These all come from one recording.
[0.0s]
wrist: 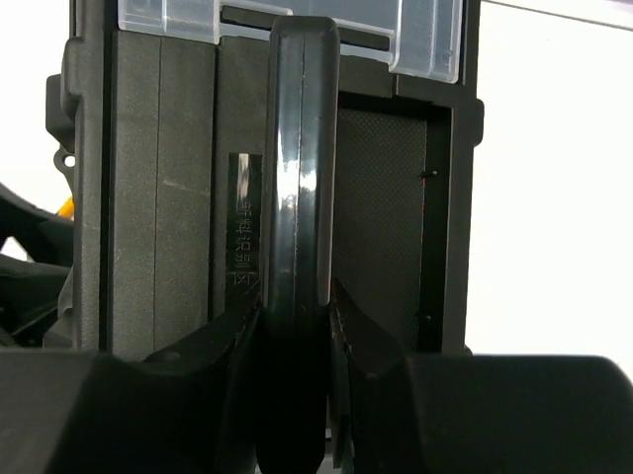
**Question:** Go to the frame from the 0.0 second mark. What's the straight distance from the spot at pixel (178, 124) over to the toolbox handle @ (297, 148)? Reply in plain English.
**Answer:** The toolbox handle @ (297, 148) lies at a distance from the spot at pixel (178, 124) of about 2.5in.

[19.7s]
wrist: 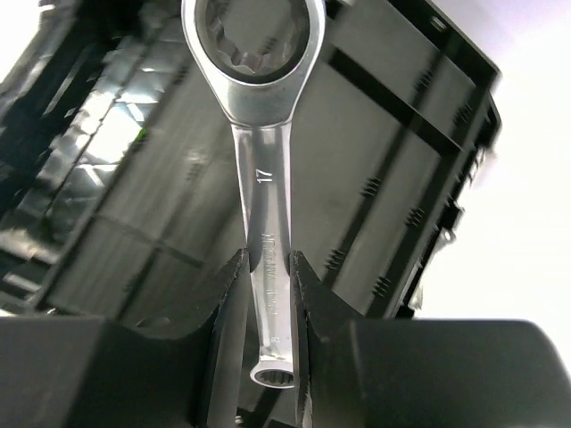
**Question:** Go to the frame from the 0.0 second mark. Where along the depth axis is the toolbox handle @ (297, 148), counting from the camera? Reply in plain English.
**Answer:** The range from the camera to the toolbox handle @ (297, 148) is 4.1in.

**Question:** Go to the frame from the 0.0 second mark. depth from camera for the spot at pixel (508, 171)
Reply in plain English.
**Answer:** The spot at pixel (508, 171) appears at a camera distance of 14.6in.

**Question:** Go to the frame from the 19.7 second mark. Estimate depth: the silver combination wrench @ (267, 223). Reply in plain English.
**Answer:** The estimated depth of the silver combination wrench @ (267, 223) from the camera is 5.3in.

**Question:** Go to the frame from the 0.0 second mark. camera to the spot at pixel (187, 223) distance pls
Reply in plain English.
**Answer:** Seen from the camera, the spot at pixel (187, 223) lies at a depth of 5.7in.

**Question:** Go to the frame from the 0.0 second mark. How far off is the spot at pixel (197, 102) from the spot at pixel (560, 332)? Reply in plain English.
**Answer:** The actual distance between the spot at pixel (560, 332) and the spot at pixel (197, 102) is close to 15.1in.

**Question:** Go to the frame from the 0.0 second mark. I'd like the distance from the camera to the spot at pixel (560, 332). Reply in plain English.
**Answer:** Measured from the camera, the spot at pixel (560, 332) is 14.5in away.

